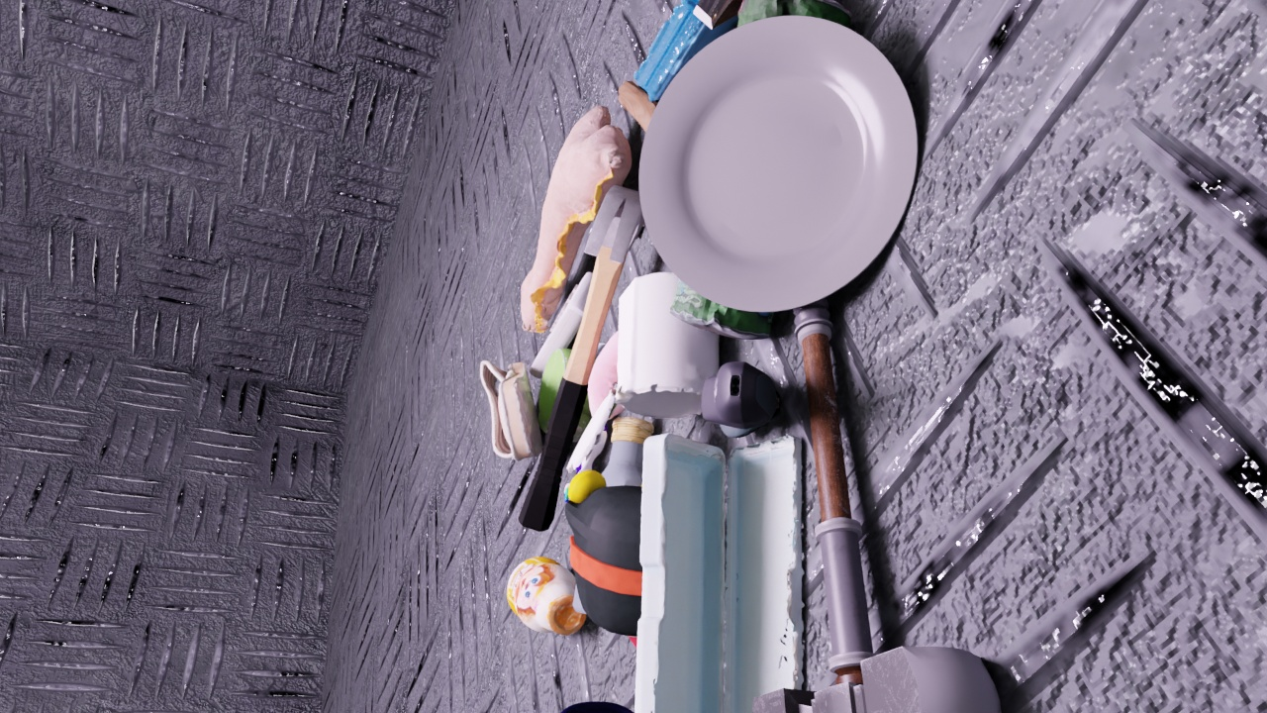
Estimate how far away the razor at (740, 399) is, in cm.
55.3
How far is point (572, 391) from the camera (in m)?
0.819
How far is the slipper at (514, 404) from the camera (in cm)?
96.4
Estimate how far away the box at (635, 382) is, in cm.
67.1
